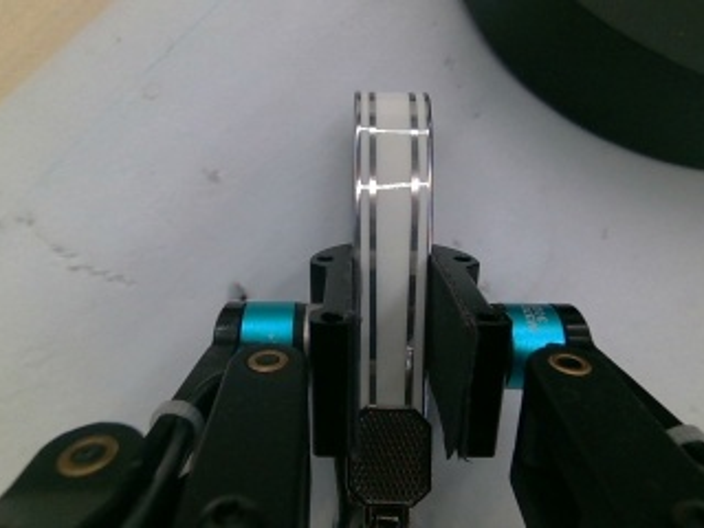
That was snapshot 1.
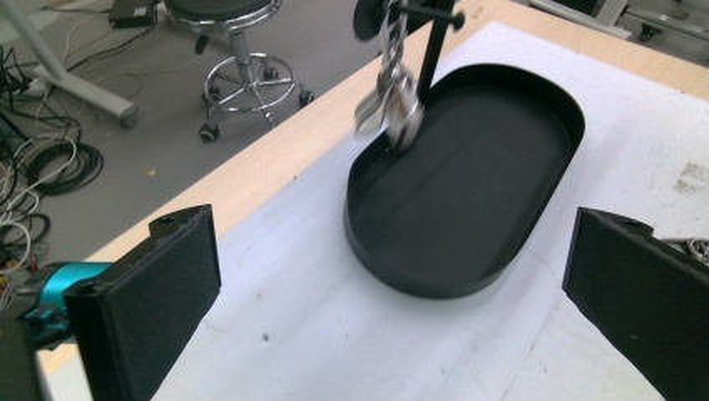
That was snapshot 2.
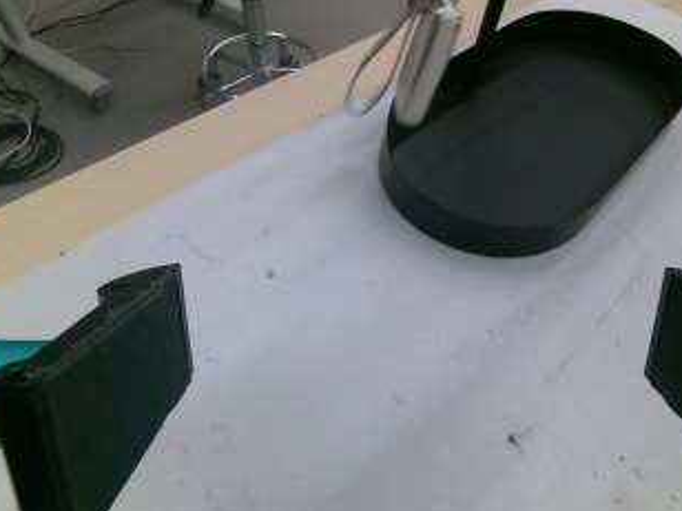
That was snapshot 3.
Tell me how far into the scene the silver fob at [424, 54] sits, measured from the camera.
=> By my estimate, the silver fob at [424, 54] is 10.3 inches from the camera.
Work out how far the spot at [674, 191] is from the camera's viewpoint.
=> Measured from the camera, the spot at [674, 191] is 12.8 inches away.
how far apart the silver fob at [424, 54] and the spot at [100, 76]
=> From the silver fob at [424, 54] to the spot at [100, 76] it is 57.2 inches.
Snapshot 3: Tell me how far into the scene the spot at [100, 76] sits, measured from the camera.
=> The camera depth at the spot at [100, 76] is 56.6 inches.
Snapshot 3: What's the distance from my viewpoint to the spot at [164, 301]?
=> The distance between the lens and the spot at [164, 301] is 3.3 inches.
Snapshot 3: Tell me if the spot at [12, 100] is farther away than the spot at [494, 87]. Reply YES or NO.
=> YES
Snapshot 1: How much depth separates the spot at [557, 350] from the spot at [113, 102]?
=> From the viewpoint, the spot at [113, 102] is farther than the spot at [557, 350] by approximately 2.2 inches.
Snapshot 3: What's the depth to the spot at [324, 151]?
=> The spot at [324, 151] lies at roughly 13.4 inches from the camera.
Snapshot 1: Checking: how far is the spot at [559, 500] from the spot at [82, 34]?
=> The distance of the spot at [559, 500] from the spot at [82, 34] is about 6.4 inches.
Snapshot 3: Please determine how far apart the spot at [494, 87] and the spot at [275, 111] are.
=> From the spot at [494, 87] to the spot at [275, 111] it is 7.2 inches.
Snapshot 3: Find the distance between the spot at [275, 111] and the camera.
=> The z-distance from the camera to the spot at [275, 111] is 15.6 inches.
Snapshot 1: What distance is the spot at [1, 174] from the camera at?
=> The z-distance from the camera to the spot at [1, 174] is 4.9 inches.
